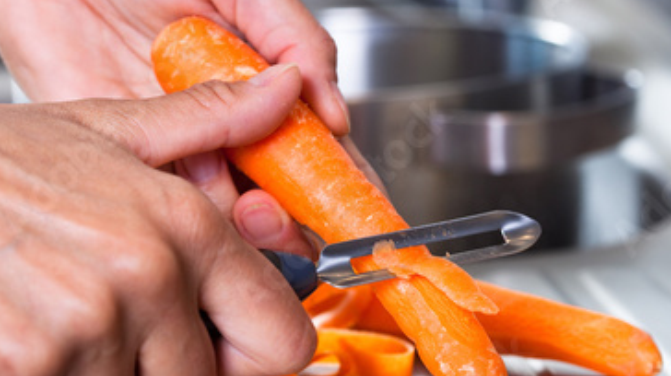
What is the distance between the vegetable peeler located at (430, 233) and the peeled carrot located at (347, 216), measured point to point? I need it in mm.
40

